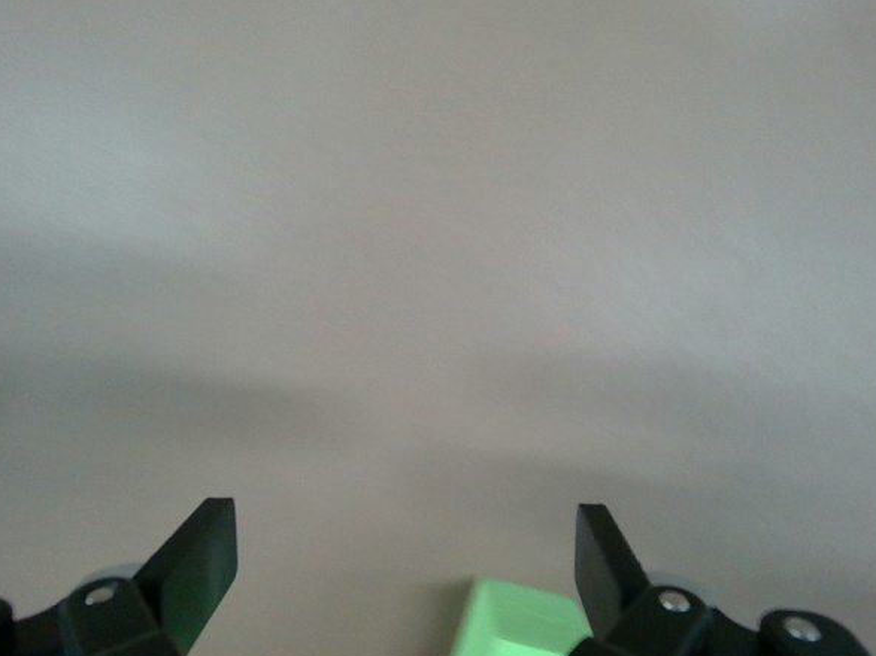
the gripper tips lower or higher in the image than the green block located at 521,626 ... higher
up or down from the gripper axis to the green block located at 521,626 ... down
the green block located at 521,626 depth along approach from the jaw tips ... 5.2 inches
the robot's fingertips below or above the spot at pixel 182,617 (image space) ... above
